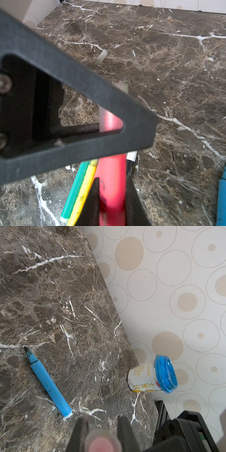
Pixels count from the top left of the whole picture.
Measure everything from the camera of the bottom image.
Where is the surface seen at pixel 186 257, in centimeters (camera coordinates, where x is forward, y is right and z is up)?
(54.6, 22.6, 23.8)

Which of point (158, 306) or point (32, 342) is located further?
point (158, 306)

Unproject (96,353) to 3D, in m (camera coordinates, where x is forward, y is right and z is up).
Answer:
(0.411, -0.040, -0.031)

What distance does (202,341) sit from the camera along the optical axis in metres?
0.596

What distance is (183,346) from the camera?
622 mm

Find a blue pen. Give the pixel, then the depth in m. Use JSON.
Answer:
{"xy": [48, 383], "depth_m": 0.258}

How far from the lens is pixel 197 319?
22.97 inches

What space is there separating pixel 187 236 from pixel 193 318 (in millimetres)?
237

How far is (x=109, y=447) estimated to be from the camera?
0.242 feet

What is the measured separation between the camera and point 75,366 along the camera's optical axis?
340mm

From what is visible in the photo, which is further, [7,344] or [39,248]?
[39,248]

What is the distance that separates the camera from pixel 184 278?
0.564 metres

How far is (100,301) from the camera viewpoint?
1.670 feet

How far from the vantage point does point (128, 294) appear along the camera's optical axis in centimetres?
64.3

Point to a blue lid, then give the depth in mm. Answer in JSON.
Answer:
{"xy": [166, 374], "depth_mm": 452}

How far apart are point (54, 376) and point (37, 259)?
21.8 centimetres

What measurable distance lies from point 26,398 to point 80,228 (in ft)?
1.686

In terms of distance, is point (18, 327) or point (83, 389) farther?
point (83, 389)

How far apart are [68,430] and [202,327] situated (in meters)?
0.498
